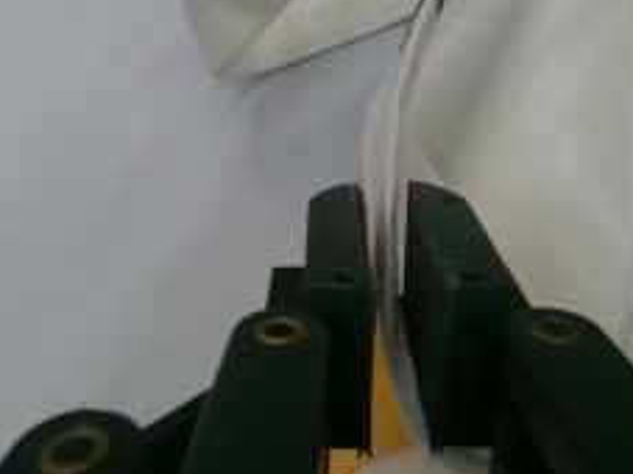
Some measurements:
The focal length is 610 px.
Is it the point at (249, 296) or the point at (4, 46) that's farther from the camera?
the point at (4, 46)
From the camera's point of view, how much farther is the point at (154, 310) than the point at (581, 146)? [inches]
2.1 inches
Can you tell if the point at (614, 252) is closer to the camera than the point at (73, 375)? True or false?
true
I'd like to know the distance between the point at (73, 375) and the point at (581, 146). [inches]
6.6 inches
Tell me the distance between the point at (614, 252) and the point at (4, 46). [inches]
9.7 inches
